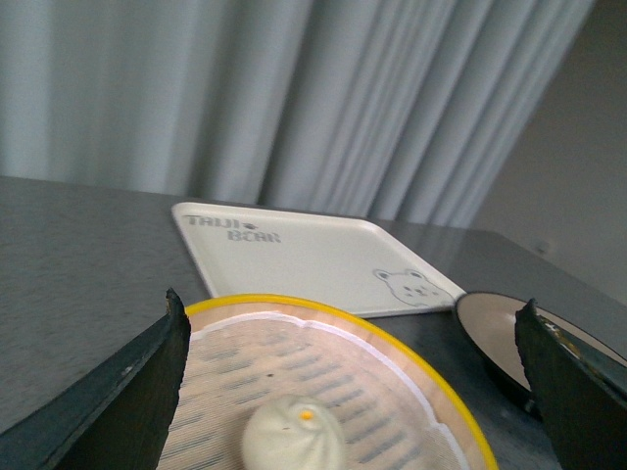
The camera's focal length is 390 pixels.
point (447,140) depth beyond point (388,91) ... 6 in
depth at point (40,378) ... 10 in
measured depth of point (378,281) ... 22 in
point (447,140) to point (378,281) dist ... 17 in
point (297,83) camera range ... 25 in
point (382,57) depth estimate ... 25 in
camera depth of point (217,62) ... 22 in
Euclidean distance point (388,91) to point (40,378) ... 25 in
